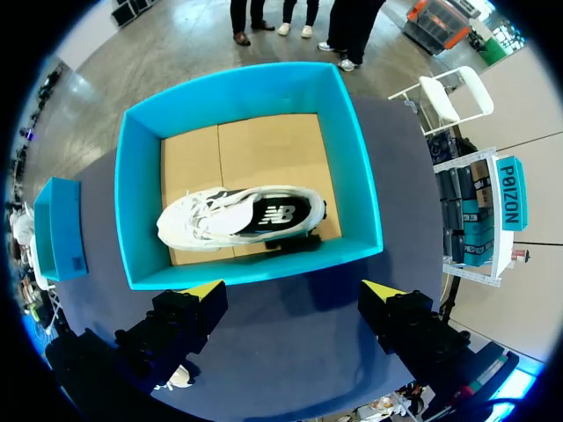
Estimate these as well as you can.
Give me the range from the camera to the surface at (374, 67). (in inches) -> 49.1 inches
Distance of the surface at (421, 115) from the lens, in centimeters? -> 127.4 centimeters
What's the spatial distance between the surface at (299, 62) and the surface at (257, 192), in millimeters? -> 215 millimeters
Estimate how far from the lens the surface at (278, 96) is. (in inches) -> 11.2 inches
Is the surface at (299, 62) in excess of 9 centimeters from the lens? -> yes
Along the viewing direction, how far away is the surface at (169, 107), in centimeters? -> 22.8 centimeters
